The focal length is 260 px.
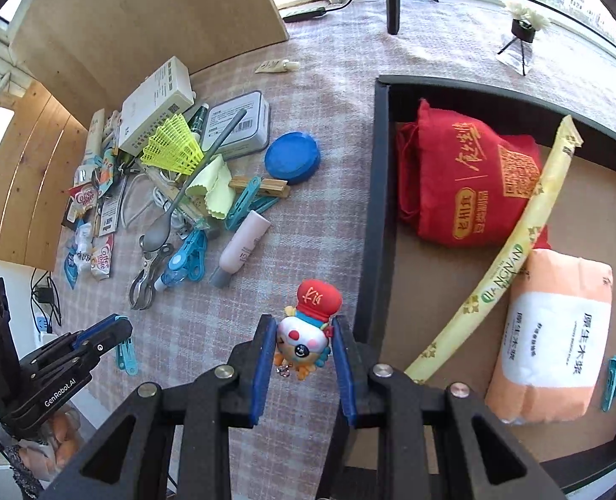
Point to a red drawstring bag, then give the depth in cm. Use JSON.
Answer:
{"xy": [466, 183], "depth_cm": 13.6}

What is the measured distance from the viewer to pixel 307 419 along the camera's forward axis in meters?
0.17

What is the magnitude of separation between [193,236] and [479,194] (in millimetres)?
234

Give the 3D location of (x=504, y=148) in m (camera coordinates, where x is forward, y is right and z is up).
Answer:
(0.125, 0.129, 0.067)

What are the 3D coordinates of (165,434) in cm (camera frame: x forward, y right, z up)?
(5.4, -4.2, -5.5)

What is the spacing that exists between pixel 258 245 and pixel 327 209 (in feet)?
0.22

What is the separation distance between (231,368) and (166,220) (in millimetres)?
191

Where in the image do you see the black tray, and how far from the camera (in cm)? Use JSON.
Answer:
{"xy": [372, 226], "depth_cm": 14.6}

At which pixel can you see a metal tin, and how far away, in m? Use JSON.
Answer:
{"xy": [239, 125], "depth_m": 0.226}

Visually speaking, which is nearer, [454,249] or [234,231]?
[454,249]

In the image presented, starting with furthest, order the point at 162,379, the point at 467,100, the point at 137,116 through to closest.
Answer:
the point at 137,116
the point at 162,379
the point at 467,100

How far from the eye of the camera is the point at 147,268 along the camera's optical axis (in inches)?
9.39

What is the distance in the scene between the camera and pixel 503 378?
0.371ft

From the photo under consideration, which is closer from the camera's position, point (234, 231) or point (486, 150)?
point (486, 150)

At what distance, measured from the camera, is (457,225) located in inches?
5.72

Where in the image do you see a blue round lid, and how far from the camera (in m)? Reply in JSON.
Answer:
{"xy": [293, 157], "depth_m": 0.211}

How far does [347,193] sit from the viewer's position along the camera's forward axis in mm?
200

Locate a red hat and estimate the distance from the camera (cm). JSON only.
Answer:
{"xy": [318, 298], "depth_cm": 12.3}

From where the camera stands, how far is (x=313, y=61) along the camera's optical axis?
0.25 metres

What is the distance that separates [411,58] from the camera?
21.2 centimetres

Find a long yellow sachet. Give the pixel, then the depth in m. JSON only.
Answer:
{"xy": [518, 251], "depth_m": 0.119}

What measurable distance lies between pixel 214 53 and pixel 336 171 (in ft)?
0.99

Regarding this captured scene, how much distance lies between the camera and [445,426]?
5.6 cm
